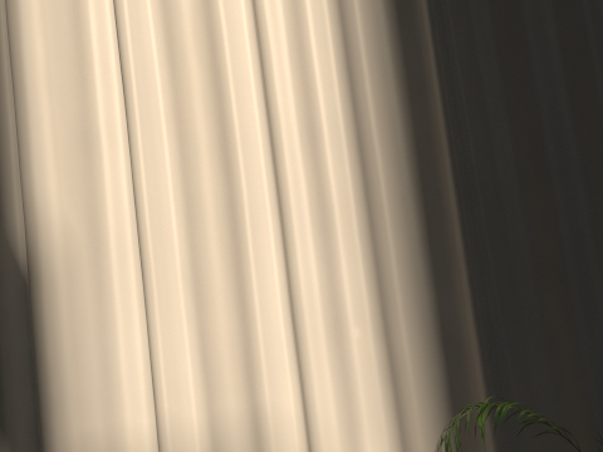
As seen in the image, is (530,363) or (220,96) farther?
(220,96)

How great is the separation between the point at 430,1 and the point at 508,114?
1.80 ft

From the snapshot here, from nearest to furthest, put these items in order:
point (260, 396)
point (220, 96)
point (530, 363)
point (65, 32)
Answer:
point (530, 363) < point (260, 396) < point (220, 96) < point (65, 32)

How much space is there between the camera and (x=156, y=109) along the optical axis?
4942 millimetres

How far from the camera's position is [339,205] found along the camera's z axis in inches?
180

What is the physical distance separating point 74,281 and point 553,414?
7.08 ft

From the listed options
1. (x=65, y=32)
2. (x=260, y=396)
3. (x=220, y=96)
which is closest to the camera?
(x=260, y=396)

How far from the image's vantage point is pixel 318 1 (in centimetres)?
475

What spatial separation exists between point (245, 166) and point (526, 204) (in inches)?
46.7

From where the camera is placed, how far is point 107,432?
4747 mm

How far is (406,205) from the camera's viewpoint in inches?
177

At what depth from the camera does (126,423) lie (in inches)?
186

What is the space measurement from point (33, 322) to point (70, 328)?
0.57ft

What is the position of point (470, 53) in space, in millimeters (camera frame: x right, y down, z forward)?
(670, -685, 4481)

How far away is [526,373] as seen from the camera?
4.24 metres

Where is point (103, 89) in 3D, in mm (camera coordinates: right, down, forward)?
(-903, -620, 5023)

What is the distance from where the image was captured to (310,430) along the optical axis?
4.42m

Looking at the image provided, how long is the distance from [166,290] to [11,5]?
160 centimetres

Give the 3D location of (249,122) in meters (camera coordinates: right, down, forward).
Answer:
(-0.23, -0.45, 4.79)

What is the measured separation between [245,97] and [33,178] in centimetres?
106

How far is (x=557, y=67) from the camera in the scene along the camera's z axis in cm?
436

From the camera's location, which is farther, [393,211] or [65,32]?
[65,32]

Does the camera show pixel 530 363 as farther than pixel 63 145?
No
